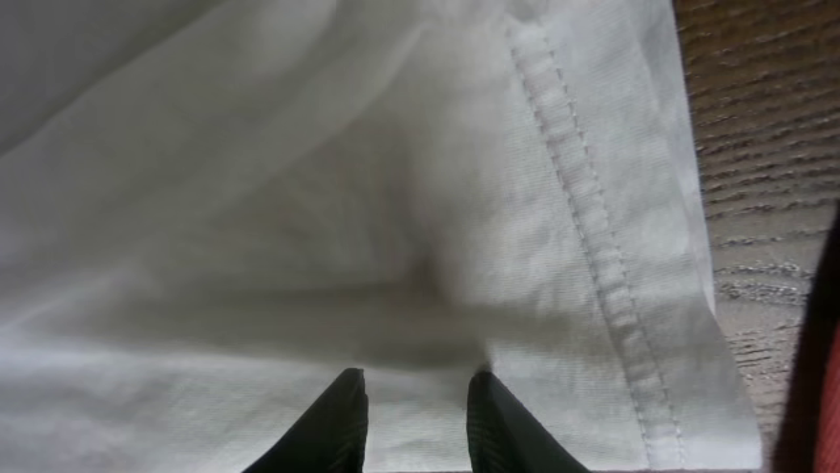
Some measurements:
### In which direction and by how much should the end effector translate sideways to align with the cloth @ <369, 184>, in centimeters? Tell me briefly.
1.0 centimetres left or so.

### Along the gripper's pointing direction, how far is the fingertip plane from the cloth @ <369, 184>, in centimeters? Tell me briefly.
Something like 2.0 centimetres.

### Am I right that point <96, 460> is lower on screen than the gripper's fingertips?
Yes.

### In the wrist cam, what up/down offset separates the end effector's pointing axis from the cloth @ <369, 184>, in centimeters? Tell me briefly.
About 4.2 centimetres up.

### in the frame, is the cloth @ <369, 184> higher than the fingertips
Yes.

